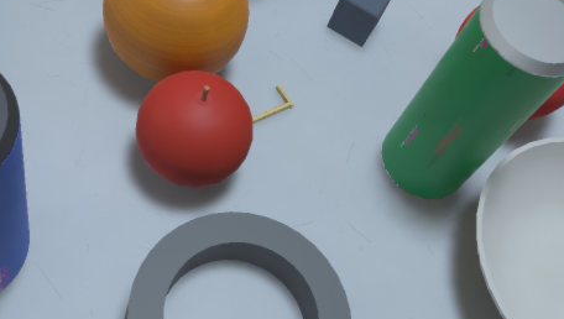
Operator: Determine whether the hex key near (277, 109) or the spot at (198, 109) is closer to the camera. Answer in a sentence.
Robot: The spot at (198, 109) is in front.
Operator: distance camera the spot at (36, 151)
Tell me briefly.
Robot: 39.9 cm.
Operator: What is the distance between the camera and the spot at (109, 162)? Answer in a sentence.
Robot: The camera is 40.6 cm from the spot at (109, 162).
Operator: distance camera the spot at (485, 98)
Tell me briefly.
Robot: Somewhere near 35.9 cm.
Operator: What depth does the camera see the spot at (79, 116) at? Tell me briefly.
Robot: About 41.6 cm.
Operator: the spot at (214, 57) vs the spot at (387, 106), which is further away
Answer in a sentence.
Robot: The spot at (387, 106) is farther.
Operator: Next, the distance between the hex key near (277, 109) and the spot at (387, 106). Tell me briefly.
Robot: Somewhere around 7.5 cm.
